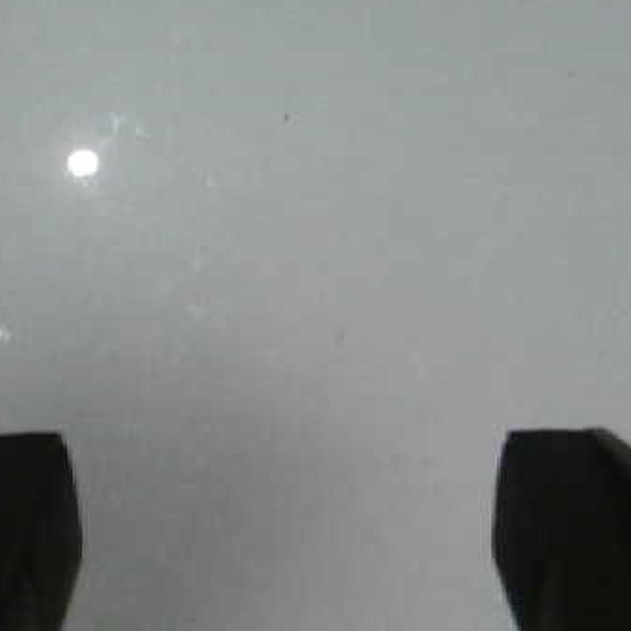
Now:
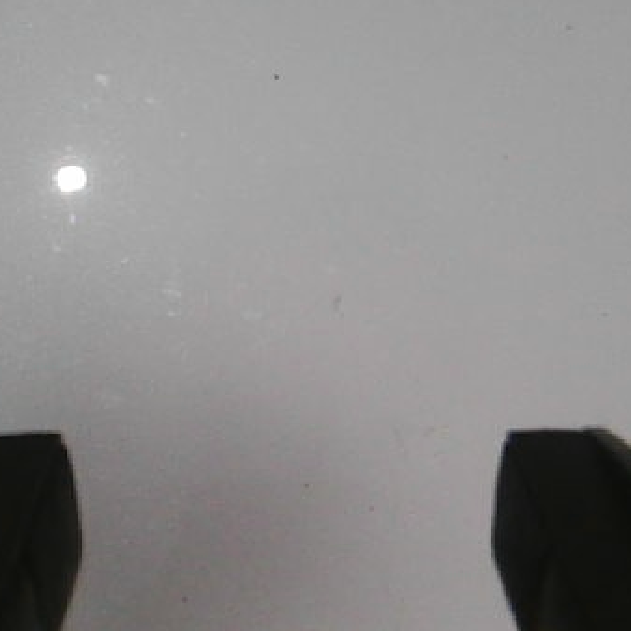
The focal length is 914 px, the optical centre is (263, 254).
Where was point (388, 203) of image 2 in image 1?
[396, 216]
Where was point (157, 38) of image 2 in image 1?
[168, 56]
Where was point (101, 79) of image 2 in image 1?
[114, 99]
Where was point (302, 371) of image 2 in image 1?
[311, 385]
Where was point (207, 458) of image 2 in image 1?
[218, 473]
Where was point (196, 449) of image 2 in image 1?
[207, 464]
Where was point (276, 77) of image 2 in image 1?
[285, 92]
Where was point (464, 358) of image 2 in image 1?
[472, 370]
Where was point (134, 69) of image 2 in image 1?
[146, 89]
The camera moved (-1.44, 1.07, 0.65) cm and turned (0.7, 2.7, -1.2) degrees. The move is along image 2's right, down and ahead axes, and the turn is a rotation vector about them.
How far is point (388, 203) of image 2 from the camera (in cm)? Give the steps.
Same point in image 1: (396, 216)
Lens distortion: small
With the camera's turn undone = (396, 216) rotated by (-0.7, -2.7, 1.2) degrees = (353, 230)
Disparity in x = 353 − 388 = -35 px
Pixels from centre = 353 − 263 = 90 px
Depth = (focal length × move right − pixels from centre × move ahead) ÷ disparity = (914 × (-1.44) − 90 × 0.65) ÷ (-35) = (-1316.16 − 58.5) ÷ (-35) = -1374.66 ÷ (-35) = 39.3 cm
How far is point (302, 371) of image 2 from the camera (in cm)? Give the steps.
Same point in image 1: (311, 385)
Lens distortion: small
With the camera's turn undone = (311, 385) rotated by (-0.7, -2.7, 1.2) degrees = (265, 397)
Disparity in x = 265 − 302 = -37 px
Pixels from centre = 265 − 263 = 2 px
Depth = (focal length × move right − pixels from centre × move ahead) ÷ disparity = (914 × (-1.44) − 2 × 0.65) ÷ (-37) = (-1316.16 − 1.3) ÷ (-37) = -1317.46 ÷ (-37) = 35.6 cm
